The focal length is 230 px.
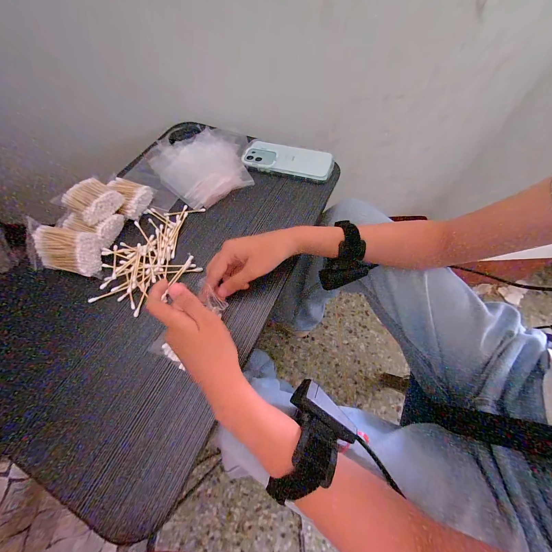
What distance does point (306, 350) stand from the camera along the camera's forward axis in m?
0.76

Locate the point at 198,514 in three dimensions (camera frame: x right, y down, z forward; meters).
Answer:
(-0.193, 0.592, 0.577)

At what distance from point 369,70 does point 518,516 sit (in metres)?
0.67

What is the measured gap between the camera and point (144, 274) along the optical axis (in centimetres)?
33.2

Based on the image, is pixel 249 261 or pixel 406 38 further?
pixel 406 38

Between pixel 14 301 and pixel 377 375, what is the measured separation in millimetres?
822

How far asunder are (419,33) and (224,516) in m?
1.10

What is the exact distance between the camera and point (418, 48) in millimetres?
419

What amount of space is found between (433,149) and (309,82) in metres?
0.37

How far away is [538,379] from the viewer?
30.3 centimetres

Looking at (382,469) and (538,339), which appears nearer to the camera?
(382,469)

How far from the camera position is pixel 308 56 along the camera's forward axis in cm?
41.9

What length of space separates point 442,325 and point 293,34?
0.52 m

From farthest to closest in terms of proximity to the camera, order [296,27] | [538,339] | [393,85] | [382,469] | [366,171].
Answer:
[366,171] → [393,85] → [296,27] → [538,339] → [382,469]

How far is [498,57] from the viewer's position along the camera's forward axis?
0.44m

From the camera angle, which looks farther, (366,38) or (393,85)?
(393,85)

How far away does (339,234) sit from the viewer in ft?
0.98

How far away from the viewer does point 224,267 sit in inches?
11.53

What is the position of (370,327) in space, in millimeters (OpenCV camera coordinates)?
(317, 173, 784)

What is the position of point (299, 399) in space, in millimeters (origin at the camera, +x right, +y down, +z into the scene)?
(26, 135, 255)

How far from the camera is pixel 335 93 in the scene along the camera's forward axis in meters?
0.49

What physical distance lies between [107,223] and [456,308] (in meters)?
0.54

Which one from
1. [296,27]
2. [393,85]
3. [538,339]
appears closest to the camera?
[538,339]
